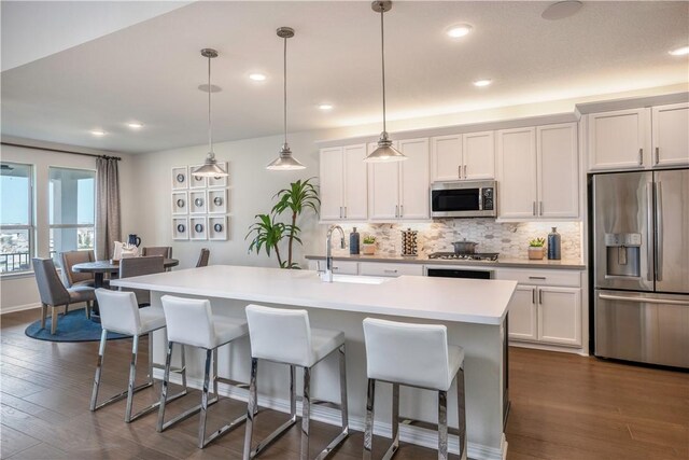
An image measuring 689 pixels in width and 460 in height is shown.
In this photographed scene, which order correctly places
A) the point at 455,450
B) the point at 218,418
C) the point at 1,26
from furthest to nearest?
the point at 1,26 → the point at 218,418 → the point at 455,450

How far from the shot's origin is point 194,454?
2.34 metres

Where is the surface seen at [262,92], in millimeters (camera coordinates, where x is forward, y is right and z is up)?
(4039, -834, 1396)

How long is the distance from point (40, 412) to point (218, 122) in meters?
3.65

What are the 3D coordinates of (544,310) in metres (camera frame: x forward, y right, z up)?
(4.03, 2.02, -0.82)

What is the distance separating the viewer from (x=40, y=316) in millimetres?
5766

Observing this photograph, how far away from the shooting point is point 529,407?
2891 mm

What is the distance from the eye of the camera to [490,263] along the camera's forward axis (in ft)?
13.8

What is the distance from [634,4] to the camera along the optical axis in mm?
2449

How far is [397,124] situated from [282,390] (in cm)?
363

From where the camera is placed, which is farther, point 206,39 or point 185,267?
point 185,267

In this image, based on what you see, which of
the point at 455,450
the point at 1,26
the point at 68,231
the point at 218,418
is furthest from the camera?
the point at 68,231

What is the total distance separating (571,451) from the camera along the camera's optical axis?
2.34 meters

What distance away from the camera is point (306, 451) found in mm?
2137

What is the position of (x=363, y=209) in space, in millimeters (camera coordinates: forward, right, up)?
(5148, 243, 264)

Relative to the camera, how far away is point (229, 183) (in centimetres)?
651

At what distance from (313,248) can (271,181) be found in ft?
4.07

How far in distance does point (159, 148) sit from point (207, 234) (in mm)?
1829

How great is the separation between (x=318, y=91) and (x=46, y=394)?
353cm

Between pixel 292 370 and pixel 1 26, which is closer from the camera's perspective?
pixel 292 370

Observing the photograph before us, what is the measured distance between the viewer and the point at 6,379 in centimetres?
346

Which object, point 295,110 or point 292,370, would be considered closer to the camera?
point 292,370

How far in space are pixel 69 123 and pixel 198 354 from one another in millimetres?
3985
